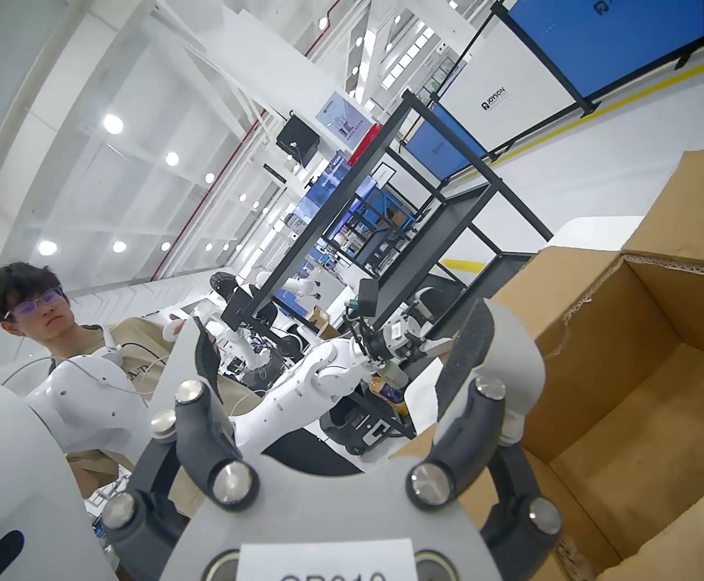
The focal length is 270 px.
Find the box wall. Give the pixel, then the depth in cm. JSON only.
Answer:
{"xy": [605, 341], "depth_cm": 27.9}

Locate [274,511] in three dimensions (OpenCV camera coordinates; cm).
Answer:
(-1.5, 5.0, 6.2)

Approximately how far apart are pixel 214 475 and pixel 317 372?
0.464m

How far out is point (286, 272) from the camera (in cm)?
82.3

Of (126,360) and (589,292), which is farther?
(126,360)

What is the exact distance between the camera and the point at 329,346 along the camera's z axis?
1.728 feet

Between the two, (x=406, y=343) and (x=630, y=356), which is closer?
(x=630, y=356)

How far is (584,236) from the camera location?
1.726 feet

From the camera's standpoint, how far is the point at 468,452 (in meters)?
0.065

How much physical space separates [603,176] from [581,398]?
6.305 feet

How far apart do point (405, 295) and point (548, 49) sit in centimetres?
264.1

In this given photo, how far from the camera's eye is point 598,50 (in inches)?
63.43

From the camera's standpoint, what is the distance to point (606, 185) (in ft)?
4.561

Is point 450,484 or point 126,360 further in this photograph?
point 126,360

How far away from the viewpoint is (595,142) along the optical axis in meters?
1.715

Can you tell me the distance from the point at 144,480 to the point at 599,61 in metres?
3.094

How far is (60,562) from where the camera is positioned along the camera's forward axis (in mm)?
218

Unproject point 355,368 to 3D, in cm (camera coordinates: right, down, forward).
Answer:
(2.4, 13.6, 49.3)
